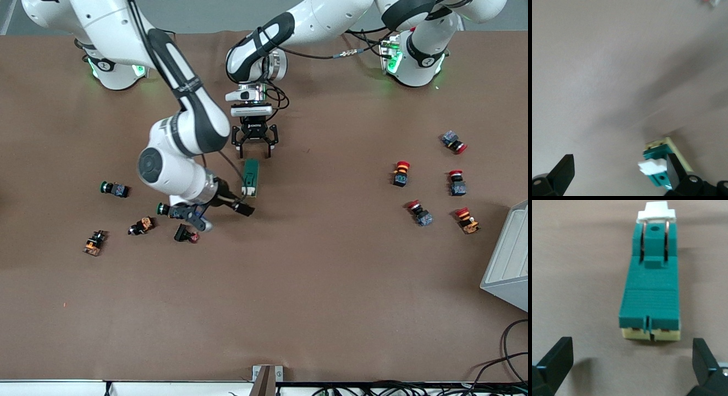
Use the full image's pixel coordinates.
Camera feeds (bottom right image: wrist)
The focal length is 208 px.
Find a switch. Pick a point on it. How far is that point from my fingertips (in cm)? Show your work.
Where the fingertips would meet: pixel (632, 349), depth: about 16.4 cm
Switch: pixel (652, 288), depth: about 16.0 cm
Forward = object depth - fingertip depth = 16.0 - 16.4 = -0.4 cm
Right of the fingertips: about 1.6 cm
Down from the fingertips: about -4.9 cm
Distance = sqrt(forward^2 + right^2 + down^2) = sqrt((-0.4)^2 + 1.6^2 + (-4.9)^2) = 5.2 cm
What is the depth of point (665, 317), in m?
0.140
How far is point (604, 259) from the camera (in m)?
0.241
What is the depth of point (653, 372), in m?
0.142
